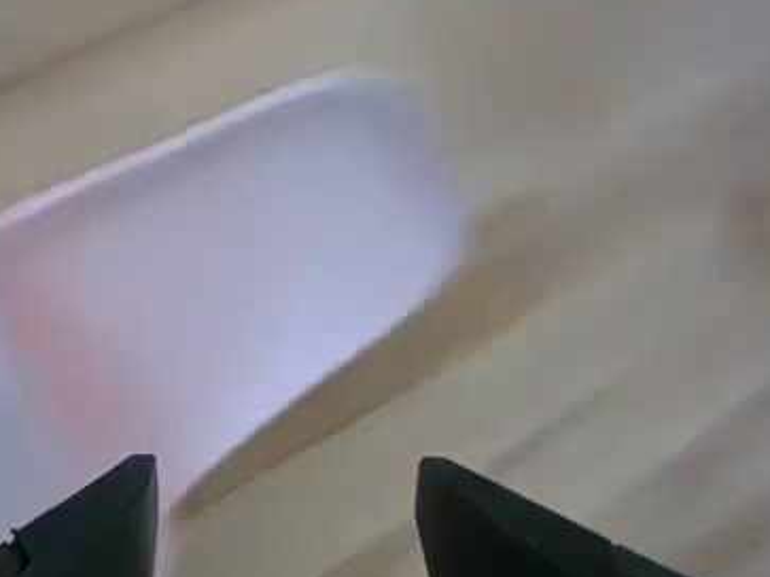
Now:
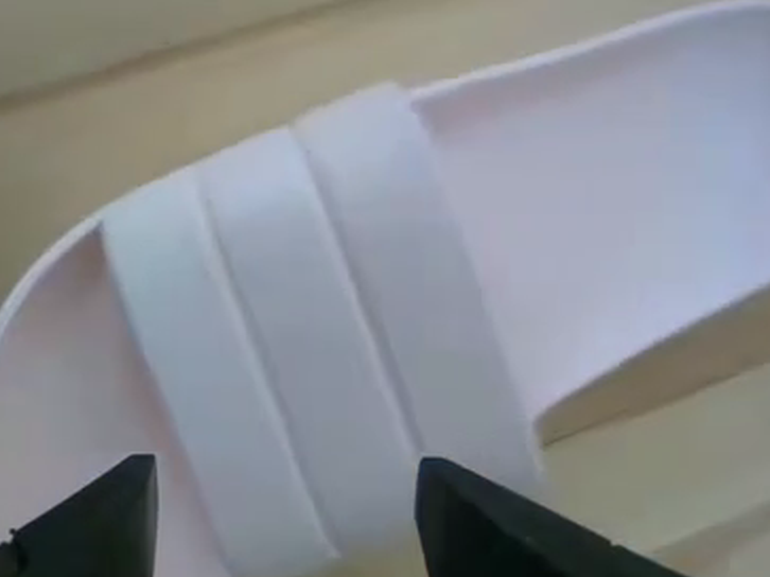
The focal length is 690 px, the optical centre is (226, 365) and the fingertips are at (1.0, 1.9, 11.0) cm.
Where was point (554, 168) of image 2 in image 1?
[163, 269]
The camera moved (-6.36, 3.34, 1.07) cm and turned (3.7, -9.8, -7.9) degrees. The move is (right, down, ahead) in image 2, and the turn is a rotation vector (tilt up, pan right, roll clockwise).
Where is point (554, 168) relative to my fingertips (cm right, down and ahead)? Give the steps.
Same point in image 1: (163, 269)
Lens distortion: small
Without the rotation = (163, 269) rotated by (-3.7, 9.8, 7.9) degrees = (292, 314)
Parallax in x = 292 - 554 = -262 px
Pixels from centre = 292 - 226 = 66 px
Depth = (focal length * move right - pixels from centre * move ahead) / parallax = (690 * (-6.36) - 66 * 1.07) / (-262) = (-4388.4 - 70.62) / (-262) = -4459.02 / (-262) = 17.0 cm
Right of the camera = (x - centre x) * depth / focal length = (554 - 226) * 17.0 / 690 = 8.1 cm
Down from the camera = (y - centre y) * depth / focal length = (168 - 365) * 17.0 / 690 = -4.9 cm
Offset = (right, down, depth) - fingertips = (8.1, -4.9, 17.0) - (1.0, 1.9, 11.0) = (7.1, -6.8, 6.0) cm
Between the fingers? no
